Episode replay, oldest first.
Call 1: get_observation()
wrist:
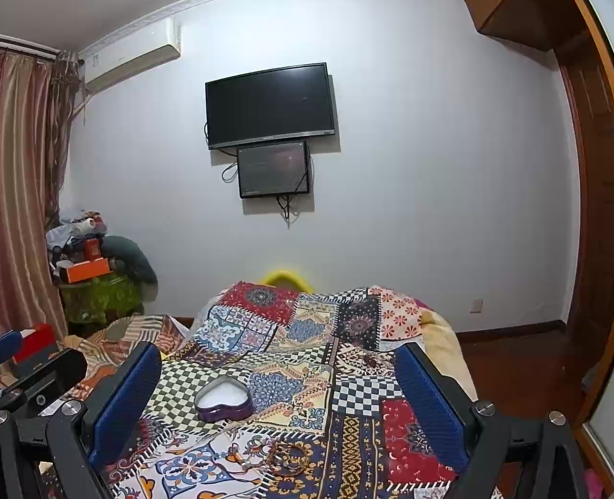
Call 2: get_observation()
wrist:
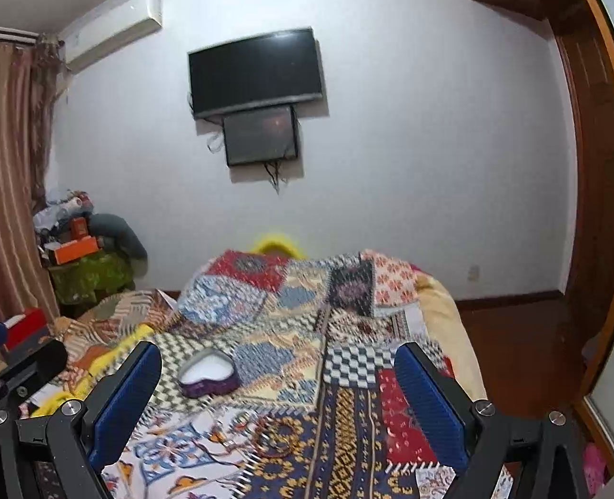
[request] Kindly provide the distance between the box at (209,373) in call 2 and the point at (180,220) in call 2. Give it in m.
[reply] roughly 1.47 metres
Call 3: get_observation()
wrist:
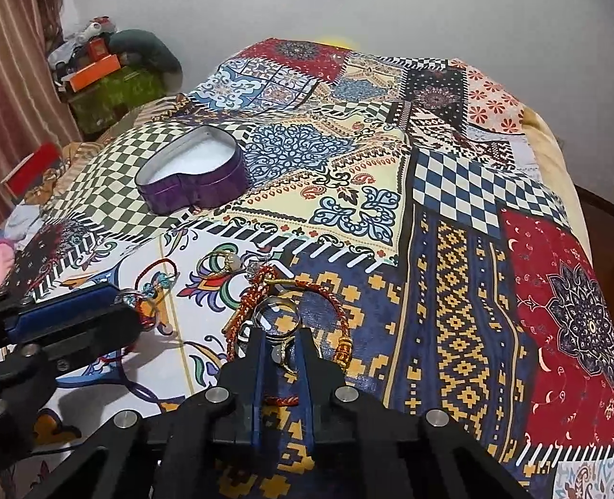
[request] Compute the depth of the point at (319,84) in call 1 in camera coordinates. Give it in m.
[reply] I'd say 1.45 metres.
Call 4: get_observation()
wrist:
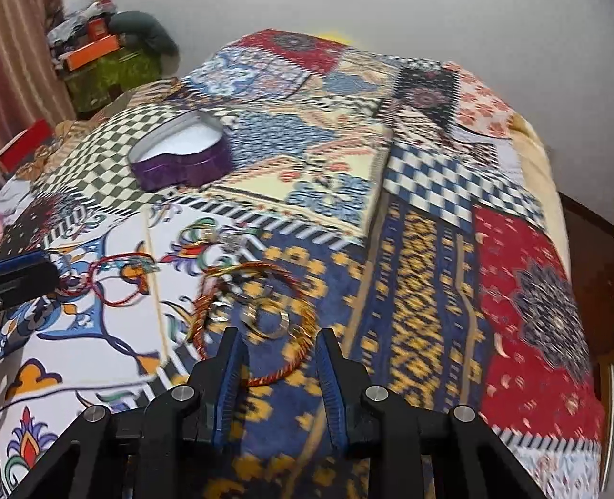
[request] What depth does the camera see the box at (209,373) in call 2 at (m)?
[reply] About 0.43 metres.
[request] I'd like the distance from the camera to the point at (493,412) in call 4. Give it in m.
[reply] I'd estimate 0.12 metres.
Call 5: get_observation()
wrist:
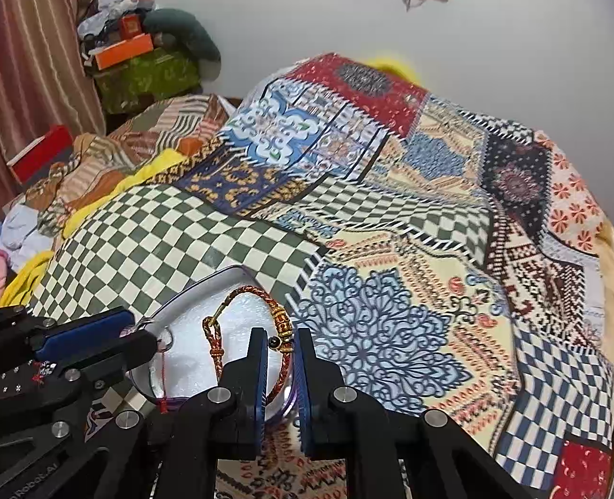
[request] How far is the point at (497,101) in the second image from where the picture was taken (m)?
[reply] I'd say 1.33 metres.
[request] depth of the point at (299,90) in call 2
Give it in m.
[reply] Somewhere near 1.38 metres.
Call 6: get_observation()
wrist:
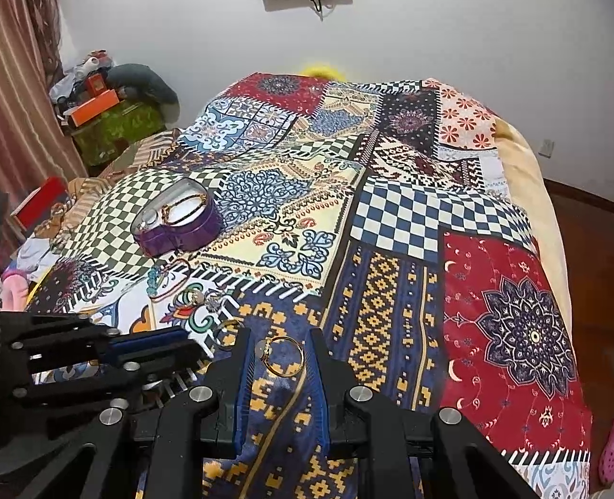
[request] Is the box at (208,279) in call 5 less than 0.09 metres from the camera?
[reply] no
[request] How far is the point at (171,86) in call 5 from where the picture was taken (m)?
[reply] Close to 1.25 metres.
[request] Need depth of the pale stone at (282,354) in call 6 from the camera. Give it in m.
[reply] I'd estimate 0.17 metres.
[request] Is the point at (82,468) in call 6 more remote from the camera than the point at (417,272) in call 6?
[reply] no
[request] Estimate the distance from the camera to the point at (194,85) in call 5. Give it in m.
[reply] Close to 1.41 metres.
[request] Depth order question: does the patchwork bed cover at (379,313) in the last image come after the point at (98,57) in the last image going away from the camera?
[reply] no
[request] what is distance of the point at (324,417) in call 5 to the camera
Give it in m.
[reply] That's 0.07 metres.
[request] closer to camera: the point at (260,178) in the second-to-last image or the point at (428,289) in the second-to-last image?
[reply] The point at (428,289) in the second-to-last image, it seems.
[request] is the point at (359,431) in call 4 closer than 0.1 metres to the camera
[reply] yes
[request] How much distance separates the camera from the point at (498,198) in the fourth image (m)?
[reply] It's 0.26 metres away.
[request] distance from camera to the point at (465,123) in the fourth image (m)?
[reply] Roughly 0.49 metres from the viewpoint.
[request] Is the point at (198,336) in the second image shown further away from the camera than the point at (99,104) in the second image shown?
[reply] no
